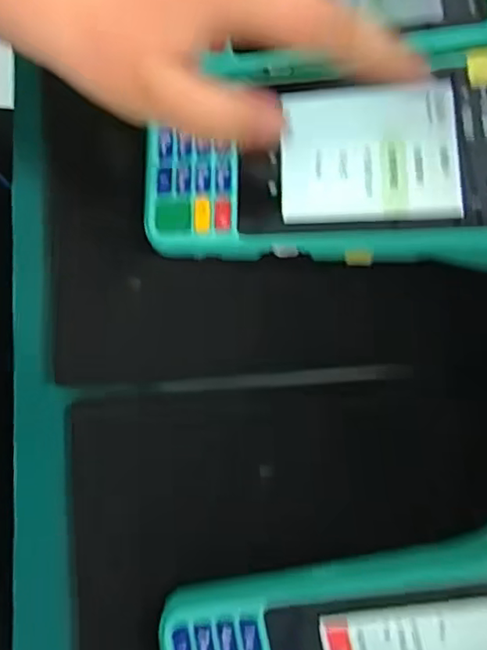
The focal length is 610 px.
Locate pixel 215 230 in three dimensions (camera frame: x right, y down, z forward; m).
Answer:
(-0.011, -0.039, 0.244)

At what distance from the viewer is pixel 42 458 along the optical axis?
0.265m

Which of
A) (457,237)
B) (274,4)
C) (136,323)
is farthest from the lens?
(136,323)

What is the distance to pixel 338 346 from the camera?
28.0 cm

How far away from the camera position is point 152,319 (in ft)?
0.872

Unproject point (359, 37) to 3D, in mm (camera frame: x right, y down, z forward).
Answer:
(38, -94, 191)

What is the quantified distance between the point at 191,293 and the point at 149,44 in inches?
4.40

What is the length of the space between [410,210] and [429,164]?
2.0 cm

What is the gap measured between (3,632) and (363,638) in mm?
280

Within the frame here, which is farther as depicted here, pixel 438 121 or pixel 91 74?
pixel 438 121

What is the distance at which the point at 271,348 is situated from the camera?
0.278 m

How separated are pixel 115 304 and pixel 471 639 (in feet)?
0.558

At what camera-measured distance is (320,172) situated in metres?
0.240

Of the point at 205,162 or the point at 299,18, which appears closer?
the point at 299,18

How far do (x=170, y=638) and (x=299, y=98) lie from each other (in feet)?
0.686

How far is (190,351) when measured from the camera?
0.896 ft

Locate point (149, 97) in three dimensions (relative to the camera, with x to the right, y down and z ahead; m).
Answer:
(-0.032, -0.078, 0.197)

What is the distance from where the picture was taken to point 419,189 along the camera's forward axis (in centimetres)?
23.6

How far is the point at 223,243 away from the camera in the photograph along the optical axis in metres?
0.245

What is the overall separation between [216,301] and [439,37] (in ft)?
0.456

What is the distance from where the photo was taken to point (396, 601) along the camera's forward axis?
229mm

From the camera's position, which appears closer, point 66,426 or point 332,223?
point 332,223

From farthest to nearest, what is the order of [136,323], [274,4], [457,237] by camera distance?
1. [136,323]
2. [457,237]
3. [274,4]
